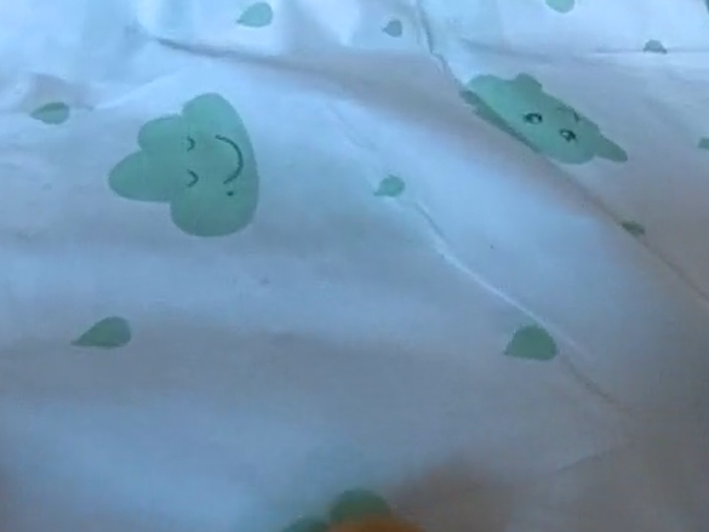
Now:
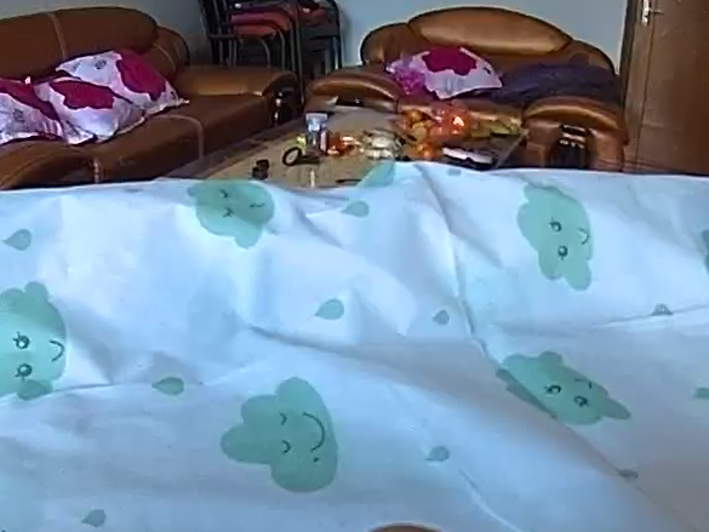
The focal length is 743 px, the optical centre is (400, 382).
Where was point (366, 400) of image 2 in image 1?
[298, 119]
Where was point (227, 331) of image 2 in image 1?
[127, 45]
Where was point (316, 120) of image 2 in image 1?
out of view
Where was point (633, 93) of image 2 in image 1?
out of view
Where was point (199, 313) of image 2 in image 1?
[93, 25]
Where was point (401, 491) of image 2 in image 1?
[342, 235]
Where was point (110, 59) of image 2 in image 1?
out of view
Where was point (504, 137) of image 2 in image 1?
out of view
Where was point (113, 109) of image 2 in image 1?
out of view
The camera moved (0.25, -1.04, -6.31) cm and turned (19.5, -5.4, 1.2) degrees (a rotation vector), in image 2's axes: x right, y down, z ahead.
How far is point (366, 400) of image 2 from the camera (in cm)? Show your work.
Match in image 1: (298, 119)
Lens distortion: too large to triangulate
Depth by eye ≈ 30.2 cm
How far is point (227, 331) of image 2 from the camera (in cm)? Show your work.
Match in image 1: (127, 45)
Lens distortion: too large to triangulate
Depth by eye ≈ 34.4 cm
